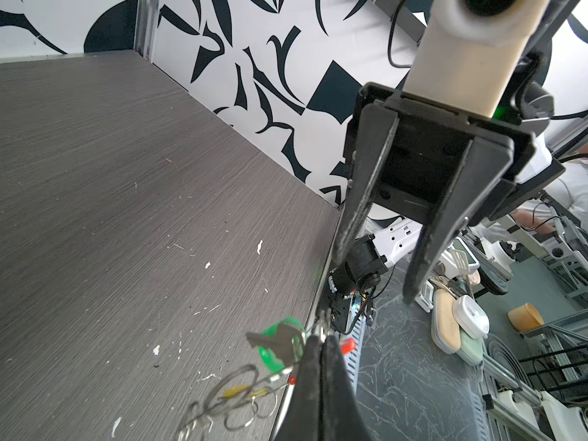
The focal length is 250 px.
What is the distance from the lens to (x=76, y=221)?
0.403 metres

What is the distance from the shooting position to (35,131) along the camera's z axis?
452mm

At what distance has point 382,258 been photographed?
45.5 centimetres

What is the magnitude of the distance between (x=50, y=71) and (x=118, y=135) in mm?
181

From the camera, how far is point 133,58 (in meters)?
0.692

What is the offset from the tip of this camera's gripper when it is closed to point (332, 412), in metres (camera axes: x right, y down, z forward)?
(0.000, -0.003, -0.034)

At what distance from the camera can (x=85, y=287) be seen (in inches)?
14.26

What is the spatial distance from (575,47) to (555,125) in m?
0.145

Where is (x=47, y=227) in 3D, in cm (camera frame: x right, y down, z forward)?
(-33.8, 0.8, 38.2)

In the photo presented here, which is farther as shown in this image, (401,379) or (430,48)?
(401,379)

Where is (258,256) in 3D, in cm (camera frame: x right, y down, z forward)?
(-6.9, 6.8, 52.0)

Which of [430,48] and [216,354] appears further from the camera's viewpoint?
[216,354]

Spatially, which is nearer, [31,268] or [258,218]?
[31,268]

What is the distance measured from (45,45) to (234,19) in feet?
1.309

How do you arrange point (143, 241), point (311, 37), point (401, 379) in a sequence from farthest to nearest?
point (311, 37), point (401, 379), point (143, 241)

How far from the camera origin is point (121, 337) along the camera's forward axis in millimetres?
350

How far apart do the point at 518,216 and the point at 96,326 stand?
91.4 cm

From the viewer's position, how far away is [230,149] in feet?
2.207

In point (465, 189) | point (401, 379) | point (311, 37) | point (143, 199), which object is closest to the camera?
point (465, 189)

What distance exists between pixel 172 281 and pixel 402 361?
490mm

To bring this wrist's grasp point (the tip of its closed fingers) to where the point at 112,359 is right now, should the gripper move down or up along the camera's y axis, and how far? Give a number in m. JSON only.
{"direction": "down", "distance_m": 0.111}

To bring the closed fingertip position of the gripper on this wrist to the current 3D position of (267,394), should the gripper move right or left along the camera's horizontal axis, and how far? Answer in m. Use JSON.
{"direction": "left", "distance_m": 0.046}

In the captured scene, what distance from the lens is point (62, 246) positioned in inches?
14.85

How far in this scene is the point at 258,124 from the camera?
0.768 metres

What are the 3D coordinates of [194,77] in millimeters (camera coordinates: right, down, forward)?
(-291, -401, 760)

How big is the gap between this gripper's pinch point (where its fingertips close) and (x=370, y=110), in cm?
11.4

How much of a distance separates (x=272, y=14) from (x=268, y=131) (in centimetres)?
27.5
